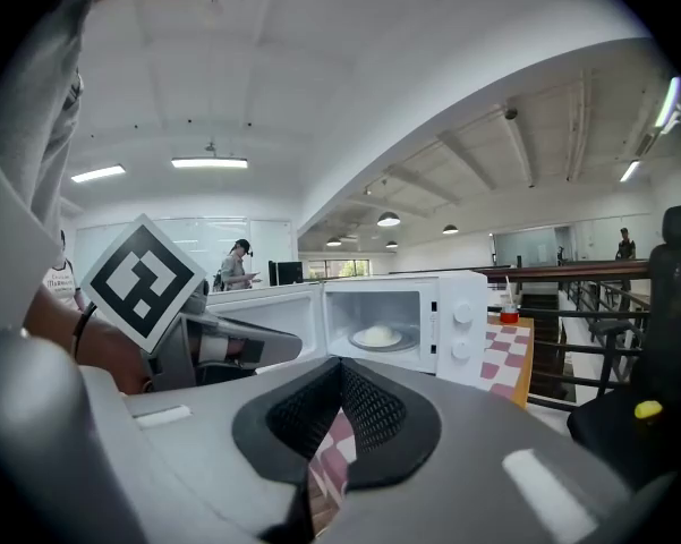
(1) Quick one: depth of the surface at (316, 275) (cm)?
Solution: 519.3 centimetres
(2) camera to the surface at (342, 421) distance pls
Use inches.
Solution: 10.3 inches
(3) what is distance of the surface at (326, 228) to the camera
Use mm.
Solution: 5308 millimetres
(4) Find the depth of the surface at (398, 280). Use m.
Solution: 0.406 metres
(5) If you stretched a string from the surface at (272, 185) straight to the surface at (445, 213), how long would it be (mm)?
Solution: 5290 millimetres
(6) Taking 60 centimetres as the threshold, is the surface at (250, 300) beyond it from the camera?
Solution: no
